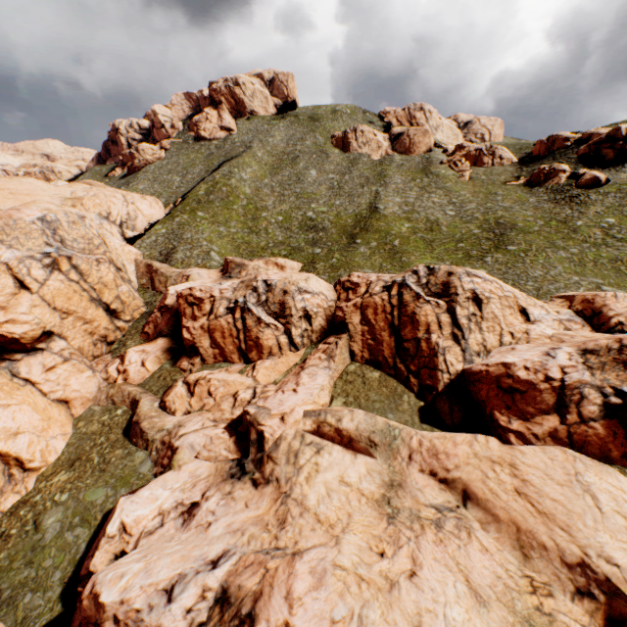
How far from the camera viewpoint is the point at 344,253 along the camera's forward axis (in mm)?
47312

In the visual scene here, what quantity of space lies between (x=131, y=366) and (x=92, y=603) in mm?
22742

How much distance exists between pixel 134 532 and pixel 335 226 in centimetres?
4792

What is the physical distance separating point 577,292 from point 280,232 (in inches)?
1682

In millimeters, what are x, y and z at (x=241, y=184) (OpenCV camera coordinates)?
(-15045, -26916, 65500)

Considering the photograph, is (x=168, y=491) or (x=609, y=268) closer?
(x=168, y=491)

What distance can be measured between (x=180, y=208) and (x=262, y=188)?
17.0 meters

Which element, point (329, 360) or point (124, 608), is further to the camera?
point (329, 360)

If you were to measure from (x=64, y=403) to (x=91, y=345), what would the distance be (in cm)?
731

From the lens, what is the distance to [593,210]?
4538 cm

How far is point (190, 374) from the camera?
30.4 metres

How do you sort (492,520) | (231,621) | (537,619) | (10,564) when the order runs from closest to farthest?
1. (231,621)
2. (537,619)
3. (492,520)
4. (10,564)

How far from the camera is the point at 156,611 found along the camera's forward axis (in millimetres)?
12547

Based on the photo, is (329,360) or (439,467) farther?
(329,360)

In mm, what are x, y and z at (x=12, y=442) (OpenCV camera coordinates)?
(-23618, 10100, 24578)

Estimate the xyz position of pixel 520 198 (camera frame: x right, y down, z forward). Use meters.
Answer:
(35.65, -19.81, 53.94)

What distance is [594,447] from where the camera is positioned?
1842cm

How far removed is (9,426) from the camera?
81.5 feet

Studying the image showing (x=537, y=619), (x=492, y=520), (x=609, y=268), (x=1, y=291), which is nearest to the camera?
(x=537, y=619)

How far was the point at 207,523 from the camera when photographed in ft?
56.3

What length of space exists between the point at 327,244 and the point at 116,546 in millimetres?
42948

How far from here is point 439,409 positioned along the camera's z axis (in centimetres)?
2414

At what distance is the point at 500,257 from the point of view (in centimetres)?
4034
